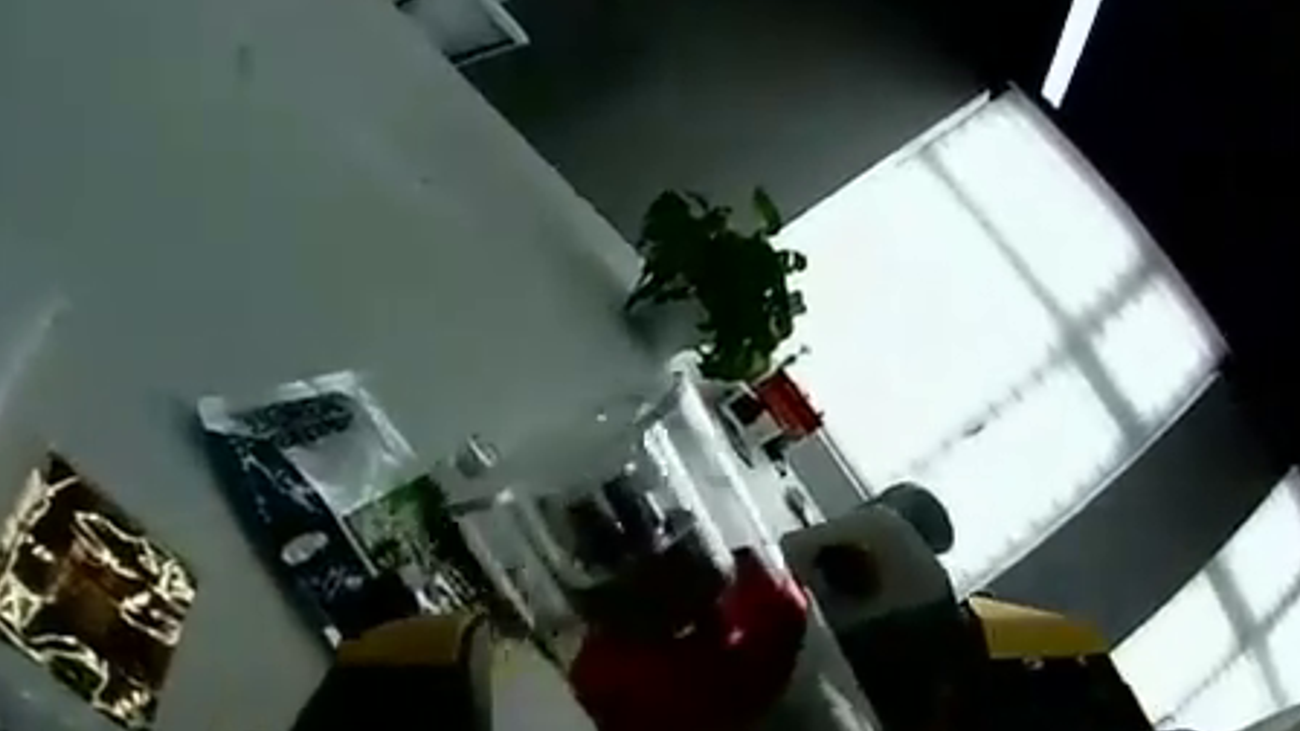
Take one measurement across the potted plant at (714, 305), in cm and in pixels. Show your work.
Actual size ≈ 32.1 cm
Edges: (710, 375), (721, 207)
Size in the image = √((721 - 710)² + (375 - 207)²) = 168 px
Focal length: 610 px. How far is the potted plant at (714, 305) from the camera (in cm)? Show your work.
Distance = focal length · actual size / size in the image = 610 · 32.1 / 168 = 116.6 cm
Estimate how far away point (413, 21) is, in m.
1.00
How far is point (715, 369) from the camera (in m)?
1.18
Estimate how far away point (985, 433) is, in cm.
240.0
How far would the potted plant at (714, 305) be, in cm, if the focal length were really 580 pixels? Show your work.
Distance = focal length · actual size / size in the image = 580 · 32.1 / 168 = 110.8 cm
